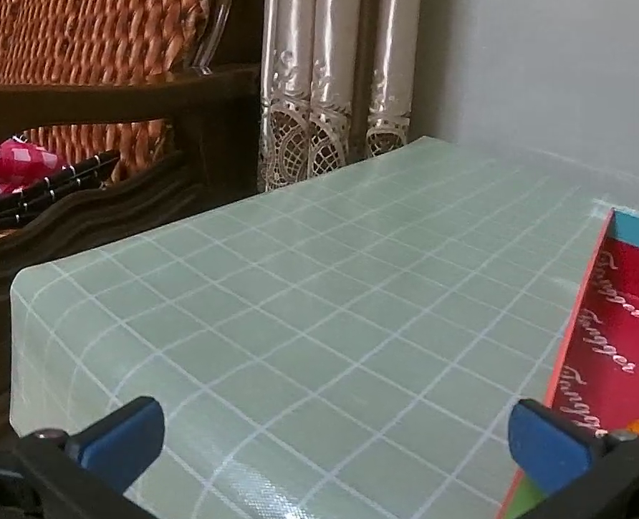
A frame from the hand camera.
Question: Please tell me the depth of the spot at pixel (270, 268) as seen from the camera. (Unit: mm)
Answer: The depth is 348 mm.

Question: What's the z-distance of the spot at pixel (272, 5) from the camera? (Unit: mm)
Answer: Its depth is about 654 mm.

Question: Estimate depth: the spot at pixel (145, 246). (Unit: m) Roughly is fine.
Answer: About 0.37 m.

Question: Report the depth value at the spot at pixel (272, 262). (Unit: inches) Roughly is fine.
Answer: I'd say 14 in.

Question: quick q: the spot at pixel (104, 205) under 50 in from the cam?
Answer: yes

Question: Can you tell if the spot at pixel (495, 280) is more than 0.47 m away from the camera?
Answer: no

